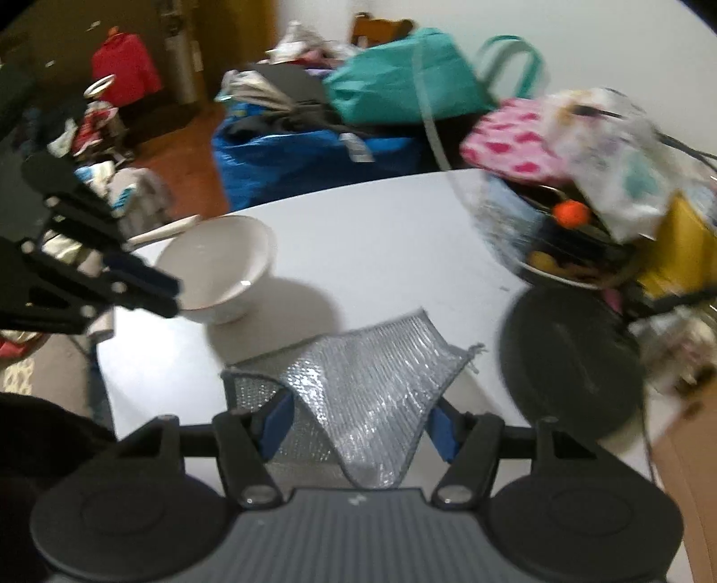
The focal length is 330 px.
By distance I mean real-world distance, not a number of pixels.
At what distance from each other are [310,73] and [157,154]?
7.246ft

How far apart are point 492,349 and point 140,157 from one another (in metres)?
2.928

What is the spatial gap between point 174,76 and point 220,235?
3189mm

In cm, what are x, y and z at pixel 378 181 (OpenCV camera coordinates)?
(2.6, -18.2, 43.3)

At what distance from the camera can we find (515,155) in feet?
0.965

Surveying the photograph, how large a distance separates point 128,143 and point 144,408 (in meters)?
3.034

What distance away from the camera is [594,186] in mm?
252

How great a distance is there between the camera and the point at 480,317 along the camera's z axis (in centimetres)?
30.3

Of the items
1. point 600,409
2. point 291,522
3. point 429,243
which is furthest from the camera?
point 429,243

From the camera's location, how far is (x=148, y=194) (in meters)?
1.060

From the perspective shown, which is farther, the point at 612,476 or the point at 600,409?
the point at 600,409

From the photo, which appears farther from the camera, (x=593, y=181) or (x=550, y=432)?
(x=593, y=181)

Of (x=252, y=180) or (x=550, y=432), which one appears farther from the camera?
(x=252, y=180)

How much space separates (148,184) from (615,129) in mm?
1425

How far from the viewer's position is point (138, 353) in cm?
27.6

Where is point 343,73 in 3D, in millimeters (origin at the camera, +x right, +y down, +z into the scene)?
(-28, -413, 463)

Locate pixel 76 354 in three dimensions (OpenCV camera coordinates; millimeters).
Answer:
(-604, 84, 521)

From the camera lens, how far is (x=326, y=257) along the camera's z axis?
347mm

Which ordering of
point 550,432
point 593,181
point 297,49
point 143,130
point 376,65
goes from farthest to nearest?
point 143,130, point 297,49, point 376,65, point 593,181, point 550,432

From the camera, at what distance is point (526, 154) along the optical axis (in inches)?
11.37

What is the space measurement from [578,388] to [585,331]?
6.1 cm

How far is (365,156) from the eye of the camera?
1.522ft

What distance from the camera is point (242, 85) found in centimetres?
47.5
